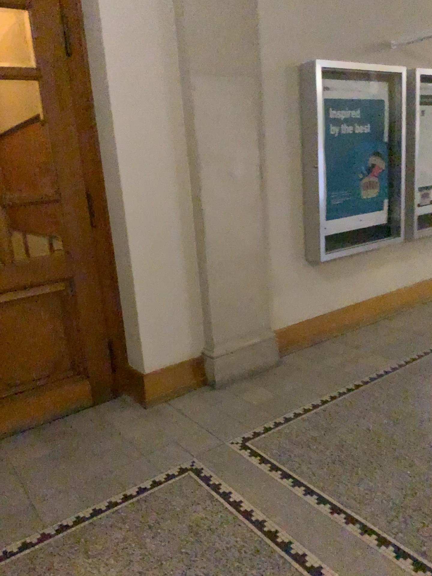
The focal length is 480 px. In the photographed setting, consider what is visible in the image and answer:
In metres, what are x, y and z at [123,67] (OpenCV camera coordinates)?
(-0.53, -1.25, 2.78)

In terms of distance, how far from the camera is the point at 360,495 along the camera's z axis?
85.7 inches

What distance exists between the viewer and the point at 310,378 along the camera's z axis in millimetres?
3400

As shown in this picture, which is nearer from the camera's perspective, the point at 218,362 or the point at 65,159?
the point at 65,159

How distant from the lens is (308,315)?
401 cm

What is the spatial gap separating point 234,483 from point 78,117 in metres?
2.29

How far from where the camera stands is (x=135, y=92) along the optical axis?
9.34ft

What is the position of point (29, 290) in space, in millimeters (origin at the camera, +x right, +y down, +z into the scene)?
(-1130, 52, 2900)

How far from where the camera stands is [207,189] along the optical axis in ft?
10.2

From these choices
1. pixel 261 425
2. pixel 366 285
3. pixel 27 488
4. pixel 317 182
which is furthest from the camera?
pixel 366 285

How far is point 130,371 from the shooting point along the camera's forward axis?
3.32 m

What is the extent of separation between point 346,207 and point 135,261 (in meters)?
1.95

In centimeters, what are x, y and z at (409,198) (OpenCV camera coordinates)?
(180, -77, 441)

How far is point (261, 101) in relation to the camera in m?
3.37

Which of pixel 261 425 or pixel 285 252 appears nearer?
pixel 261 425

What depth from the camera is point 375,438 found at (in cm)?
260

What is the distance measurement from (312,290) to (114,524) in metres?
2.48

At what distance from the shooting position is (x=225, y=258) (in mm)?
3275

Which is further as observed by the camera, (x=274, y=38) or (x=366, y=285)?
(x=366, y=285)

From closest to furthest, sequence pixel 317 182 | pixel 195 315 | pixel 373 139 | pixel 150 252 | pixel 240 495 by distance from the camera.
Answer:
1. pixel 240 495
2. pixel 150 252
3. pixel 195 315
4. pixel 317 182
5. pixel 373 139

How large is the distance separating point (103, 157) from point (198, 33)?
37.4 inches

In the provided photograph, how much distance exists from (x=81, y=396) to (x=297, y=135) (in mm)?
2471

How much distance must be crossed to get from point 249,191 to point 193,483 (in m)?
1.94
